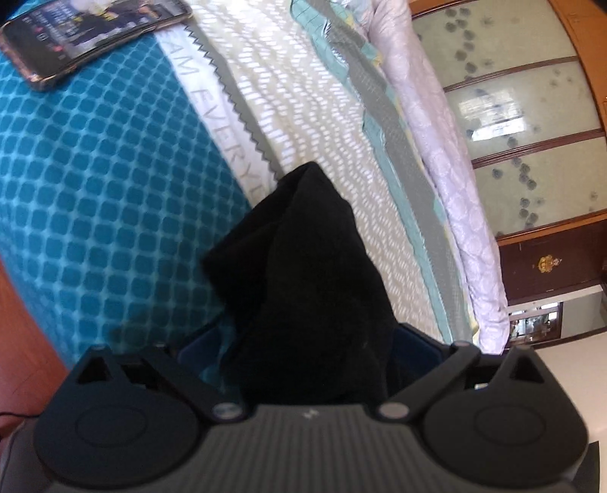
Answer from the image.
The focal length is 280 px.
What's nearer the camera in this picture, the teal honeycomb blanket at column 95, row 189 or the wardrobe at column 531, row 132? the teal honeycomb blanket
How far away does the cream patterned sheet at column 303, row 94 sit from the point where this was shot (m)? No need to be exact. 0.28 m
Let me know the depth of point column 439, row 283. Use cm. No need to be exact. 63 cm
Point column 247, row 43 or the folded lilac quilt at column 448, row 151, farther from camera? the folded lilac quilt at column 448, row 151
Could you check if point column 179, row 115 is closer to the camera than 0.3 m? yes
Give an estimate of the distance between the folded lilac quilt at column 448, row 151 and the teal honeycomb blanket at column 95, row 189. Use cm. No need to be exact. 110 cm
